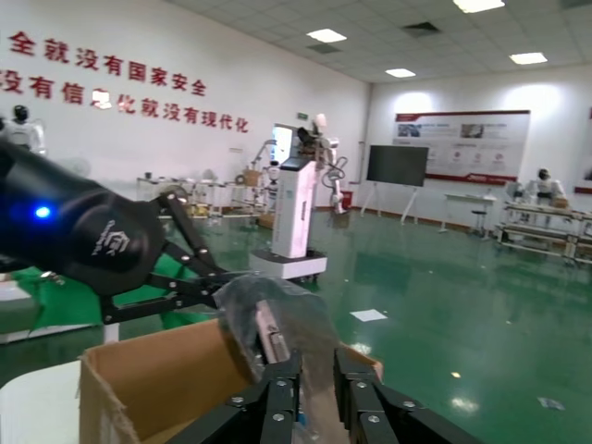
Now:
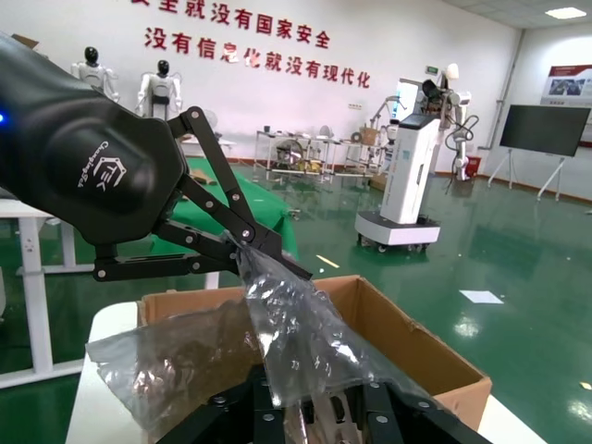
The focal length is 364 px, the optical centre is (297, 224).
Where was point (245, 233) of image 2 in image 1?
[211, 275]
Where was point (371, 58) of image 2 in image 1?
[247, 105]
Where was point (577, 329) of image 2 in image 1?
[444, 329]
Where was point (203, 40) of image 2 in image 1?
[67, 85]
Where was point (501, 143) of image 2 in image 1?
[368, 178]
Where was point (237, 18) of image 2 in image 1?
[106, 65]
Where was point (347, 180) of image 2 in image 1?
[235, 221]
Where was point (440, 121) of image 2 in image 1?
[316, 163]
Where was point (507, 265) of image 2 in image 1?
[385, 283]
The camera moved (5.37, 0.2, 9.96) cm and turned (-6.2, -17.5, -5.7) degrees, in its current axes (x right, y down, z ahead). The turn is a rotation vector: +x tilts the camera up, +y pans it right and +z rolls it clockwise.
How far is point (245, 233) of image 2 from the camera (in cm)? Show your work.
Match in image 1: (211, 275)
Lens distortion: small
With the camera's turn undone = (211, 275) rotated by (6.2, 17.5, 5.7) degrees = (321, 231)
Shift in x = 321 - 245 = 76 px
Pixels from centre = 321 - 297 = 24 px
Depth = (focal length * move right - pixels from centre * move ahead) / shift = (364 * 5.37 - 24 * 9.96) / 76 = (1954.68 - 239.04) / 76 = 1715.64 / 76 = 22.6 cm
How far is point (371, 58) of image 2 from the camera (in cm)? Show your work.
Match in image 1: (247, 105)
Lens distortion: small
With the camera's turn undone = (247, 105) rotated by (6.2, 17.5, 5.7) degrees = (374, 59)
Shift in x = 374 - 371 = 3 px, too small to triangulate
Depth by eye ≈ 651.8 cm
